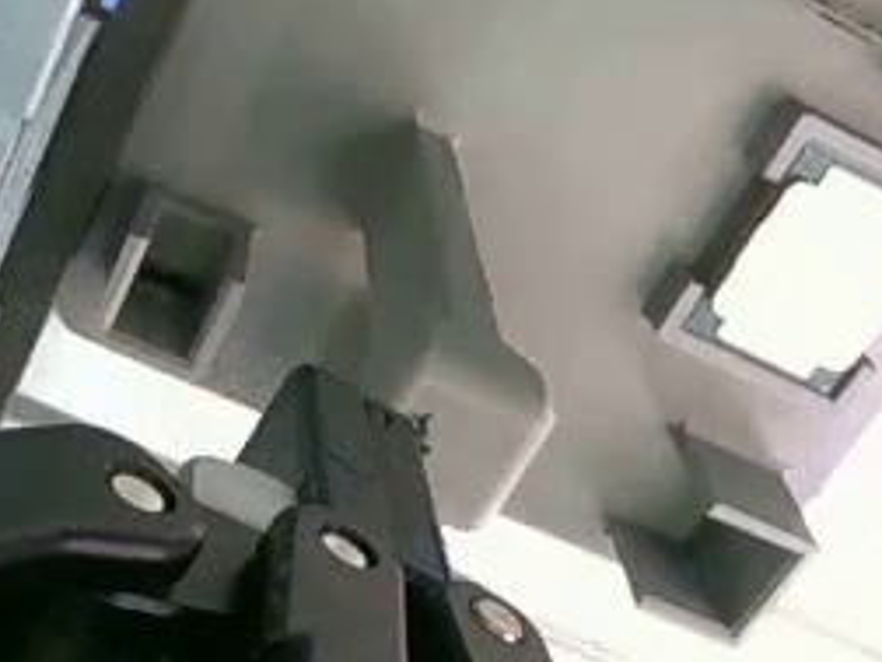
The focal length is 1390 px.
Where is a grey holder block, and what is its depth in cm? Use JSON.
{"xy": [715, 576], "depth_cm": 38.6}
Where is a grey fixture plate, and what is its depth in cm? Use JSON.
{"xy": [614, 89], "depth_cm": 33.5}
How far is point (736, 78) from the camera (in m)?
0.33
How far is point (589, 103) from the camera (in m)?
0.34
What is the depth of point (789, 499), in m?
0.37
